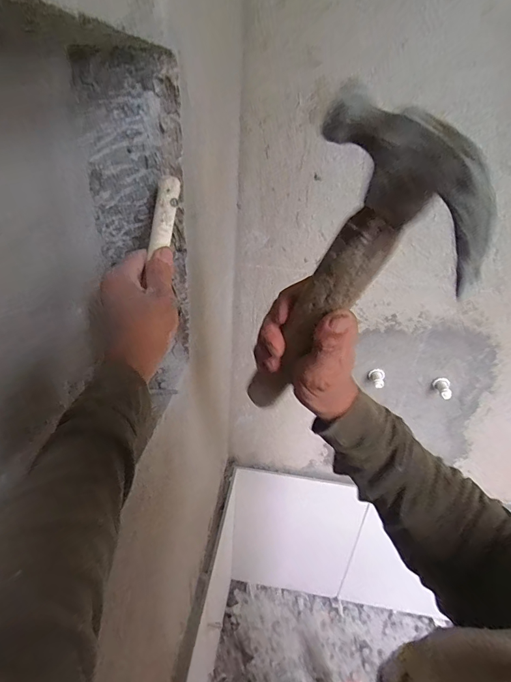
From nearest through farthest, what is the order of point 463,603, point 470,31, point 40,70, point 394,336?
1. point 40,70
2. point 463,603
3. point 470,31
4. point 394,336

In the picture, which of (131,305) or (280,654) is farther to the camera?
(280,654)

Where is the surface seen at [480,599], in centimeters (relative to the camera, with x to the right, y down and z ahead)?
(19.1, 22.0, 32.8)

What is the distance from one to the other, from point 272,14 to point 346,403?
0.62m

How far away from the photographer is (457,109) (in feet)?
2.04

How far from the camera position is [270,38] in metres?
0.61

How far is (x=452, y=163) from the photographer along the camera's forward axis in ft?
0.59

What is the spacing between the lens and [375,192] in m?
0.21

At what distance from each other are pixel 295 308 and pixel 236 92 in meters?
0.53

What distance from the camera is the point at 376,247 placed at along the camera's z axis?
0.754 feet

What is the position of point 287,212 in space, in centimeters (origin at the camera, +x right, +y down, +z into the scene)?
(6.1, -24.4, 73.0)

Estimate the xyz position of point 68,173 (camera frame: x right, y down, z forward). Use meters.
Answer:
(-0.178, -0.160, 0.368)

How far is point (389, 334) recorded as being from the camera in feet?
2.73

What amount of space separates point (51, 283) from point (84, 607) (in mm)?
262

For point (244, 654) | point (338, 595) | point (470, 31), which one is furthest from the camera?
point (338, 595)

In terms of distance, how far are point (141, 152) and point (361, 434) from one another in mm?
351

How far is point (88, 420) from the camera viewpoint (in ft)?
0.89

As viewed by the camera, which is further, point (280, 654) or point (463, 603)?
point (280, 654)

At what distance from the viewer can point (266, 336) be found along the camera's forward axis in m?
0.33

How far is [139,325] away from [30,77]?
8.15 inches

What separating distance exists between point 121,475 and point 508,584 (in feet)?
1.07

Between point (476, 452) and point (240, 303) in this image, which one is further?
point (476, 452)

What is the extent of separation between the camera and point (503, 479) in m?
1.00
